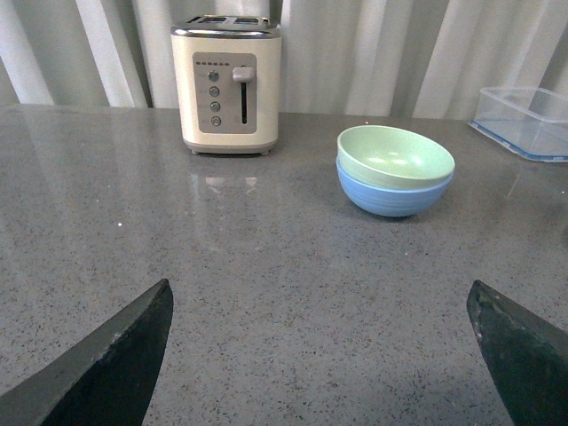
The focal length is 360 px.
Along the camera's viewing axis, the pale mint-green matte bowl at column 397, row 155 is 487 mm out.
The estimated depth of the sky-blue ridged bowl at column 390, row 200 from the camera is 388 mm.
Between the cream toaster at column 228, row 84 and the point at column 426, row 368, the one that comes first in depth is the point at column 426, row 368.
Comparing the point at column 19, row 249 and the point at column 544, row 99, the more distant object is the point at column 544, row 99.
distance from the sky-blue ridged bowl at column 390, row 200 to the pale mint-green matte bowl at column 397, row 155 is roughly 125 mm
